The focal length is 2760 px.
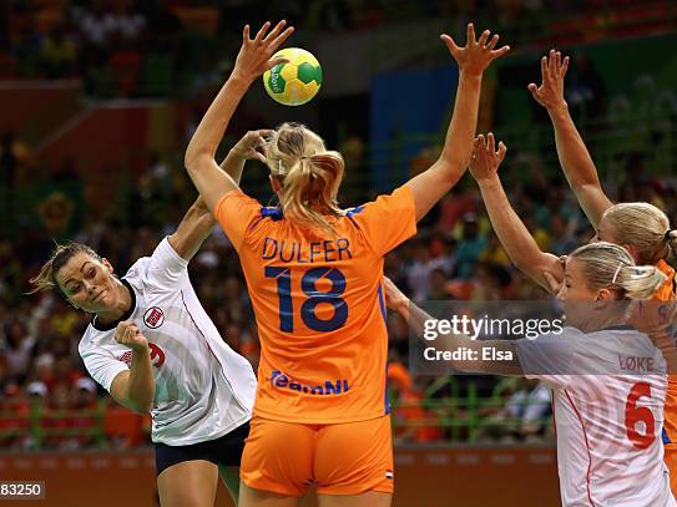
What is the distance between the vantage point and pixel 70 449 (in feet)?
85.4

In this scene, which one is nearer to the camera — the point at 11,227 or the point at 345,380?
the point at 345,380

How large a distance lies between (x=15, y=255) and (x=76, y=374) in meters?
11.1

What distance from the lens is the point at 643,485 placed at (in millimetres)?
9140

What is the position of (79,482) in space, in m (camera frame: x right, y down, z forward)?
(-2.37, 2.10, 25.25)

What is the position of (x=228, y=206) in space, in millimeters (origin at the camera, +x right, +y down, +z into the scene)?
(-384, -166, 9680)

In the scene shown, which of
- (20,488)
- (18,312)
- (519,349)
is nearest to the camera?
(519,349)

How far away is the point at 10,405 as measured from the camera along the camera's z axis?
97.3 ft

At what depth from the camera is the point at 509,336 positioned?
11.4 meters

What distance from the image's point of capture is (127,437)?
2631 cm

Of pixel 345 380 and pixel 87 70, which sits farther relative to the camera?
pixel 87 70

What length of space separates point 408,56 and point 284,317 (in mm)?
32853

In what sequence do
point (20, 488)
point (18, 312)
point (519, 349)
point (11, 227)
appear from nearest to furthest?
point (519, 349) < point (20, 488) < point (18, 312) < point (11, 227)

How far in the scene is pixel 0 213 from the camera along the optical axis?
4450 cm

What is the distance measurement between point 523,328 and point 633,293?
2430mm

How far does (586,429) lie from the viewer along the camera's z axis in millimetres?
9179

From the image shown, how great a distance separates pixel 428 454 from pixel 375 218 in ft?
46.7

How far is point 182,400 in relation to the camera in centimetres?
1298

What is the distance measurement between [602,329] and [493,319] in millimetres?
2612

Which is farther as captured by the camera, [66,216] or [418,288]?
[66,216]

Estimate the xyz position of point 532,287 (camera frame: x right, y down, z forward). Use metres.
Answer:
(1.78, 0.31, 25.25)

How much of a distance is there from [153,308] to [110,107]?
35.2 meters

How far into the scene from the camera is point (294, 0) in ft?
154
